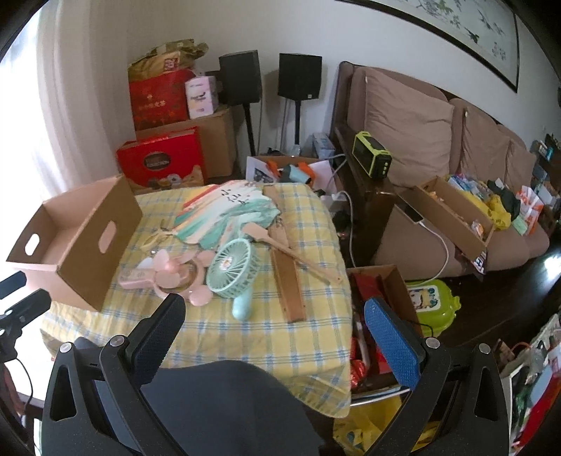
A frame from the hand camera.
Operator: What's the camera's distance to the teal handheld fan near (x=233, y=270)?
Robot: ~262 mm
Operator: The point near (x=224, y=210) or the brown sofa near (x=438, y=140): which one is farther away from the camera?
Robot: the brown sofa
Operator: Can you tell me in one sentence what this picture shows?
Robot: A cluttered living room with a table holding fans and wooden pieces, surrounded by cardboard boxes, a brown sofa and two black speakers on stands, with dark gripper jaws in the foreground.
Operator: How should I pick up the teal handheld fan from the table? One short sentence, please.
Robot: Grip it by its handle and lift gently, keeping clear of the round head.
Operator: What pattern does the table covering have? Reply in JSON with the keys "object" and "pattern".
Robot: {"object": "table covering", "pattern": "checked"}
